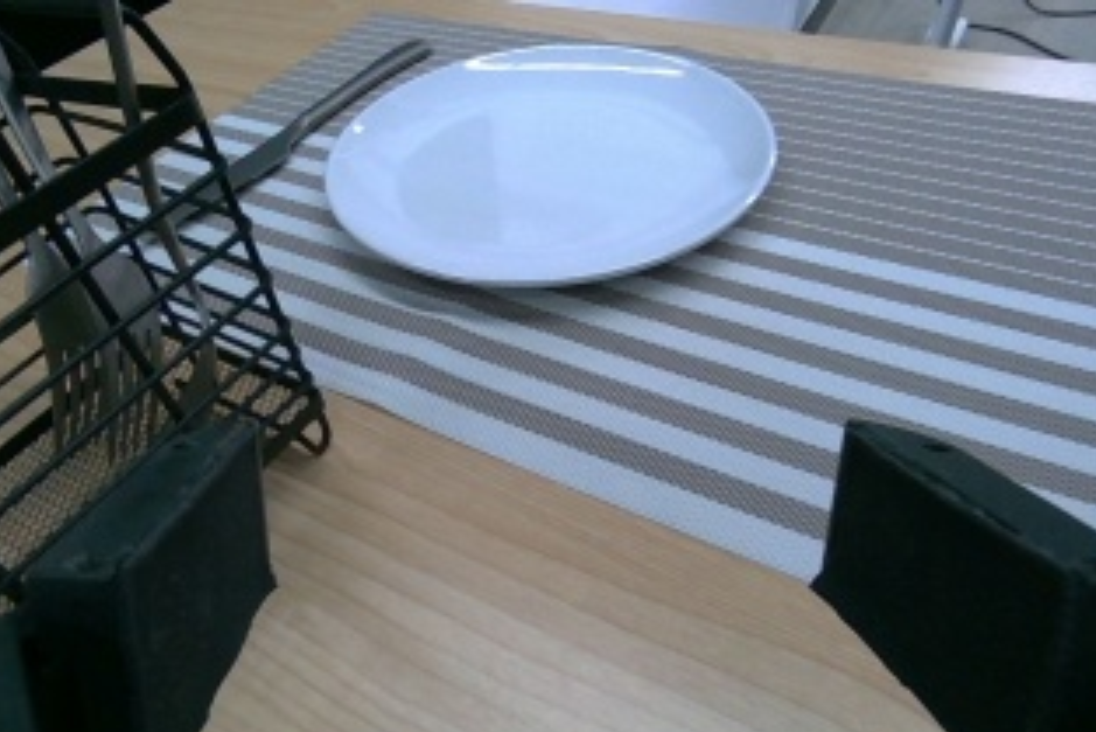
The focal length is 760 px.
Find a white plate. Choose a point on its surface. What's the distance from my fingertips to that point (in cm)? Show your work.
Where the fingertips would meet: at (538, 464), depth ≈ 11.2 cm
White plate: at (548, 166), depth ≈ 35.6 cm
Ahead = object depth − fingertip depth = 35.6 − 11.2 = 24.4 cm
Right of the fingertips ≈ 2.4 cm
Down from the fingertips ≈ -12.5 cm
Distance = √(ahead² + right² + down²) = √(24.4² + 2.4² + (-12.5)²) = 27.5 cm
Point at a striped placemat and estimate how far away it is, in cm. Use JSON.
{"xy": [919, 288], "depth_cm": 28.0}
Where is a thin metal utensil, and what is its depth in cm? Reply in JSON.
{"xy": [68, 323], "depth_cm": 21.5}
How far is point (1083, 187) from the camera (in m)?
0.306
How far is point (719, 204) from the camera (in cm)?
30.4
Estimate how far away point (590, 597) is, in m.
0.216
